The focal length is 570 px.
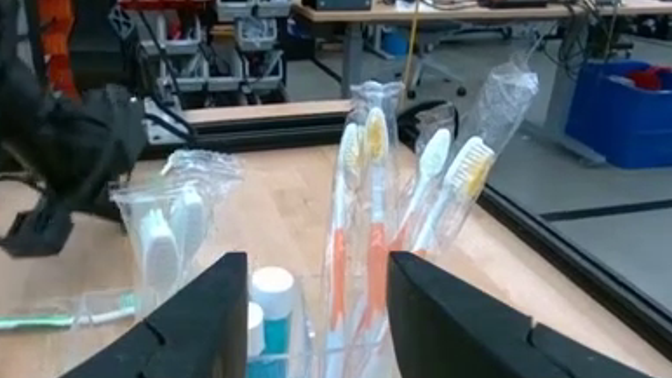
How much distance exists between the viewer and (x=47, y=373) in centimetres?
35.1

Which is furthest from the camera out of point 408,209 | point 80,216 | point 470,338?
point 80,216

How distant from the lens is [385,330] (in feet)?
1.067

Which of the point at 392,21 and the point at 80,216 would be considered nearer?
the point at 80,216

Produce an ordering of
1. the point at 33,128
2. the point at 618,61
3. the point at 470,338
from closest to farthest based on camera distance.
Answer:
1. the point at 470,338
2. the point at 33,128
3. the point at 618,61

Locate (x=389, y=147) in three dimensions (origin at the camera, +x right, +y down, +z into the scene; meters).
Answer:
(0.029, -0.024, 0.333)

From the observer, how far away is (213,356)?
0.068 m

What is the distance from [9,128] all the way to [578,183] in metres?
2.778

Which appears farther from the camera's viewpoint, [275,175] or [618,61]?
[618,61]

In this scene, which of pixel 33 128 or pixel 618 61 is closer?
pixel 33 128

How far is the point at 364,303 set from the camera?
329 millimetres

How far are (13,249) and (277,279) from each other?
229 mm

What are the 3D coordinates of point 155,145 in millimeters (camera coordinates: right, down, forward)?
(-222, -53, 670)

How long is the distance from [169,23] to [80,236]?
195.8cm

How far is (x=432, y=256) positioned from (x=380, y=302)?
1.60 inches

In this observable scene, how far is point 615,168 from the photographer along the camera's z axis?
9.823 ft

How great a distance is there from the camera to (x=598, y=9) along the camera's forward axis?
2.716m

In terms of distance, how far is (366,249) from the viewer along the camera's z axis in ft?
1.099

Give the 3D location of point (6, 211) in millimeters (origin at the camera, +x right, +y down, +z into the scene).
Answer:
(-333, 23, 531)

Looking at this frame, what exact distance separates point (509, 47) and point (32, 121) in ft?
15.936

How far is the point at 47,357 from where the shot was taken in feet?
1.193

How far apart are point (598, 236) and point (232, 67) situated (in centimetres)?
163.2

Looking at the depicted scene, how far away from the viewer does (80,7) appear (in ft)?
1.785
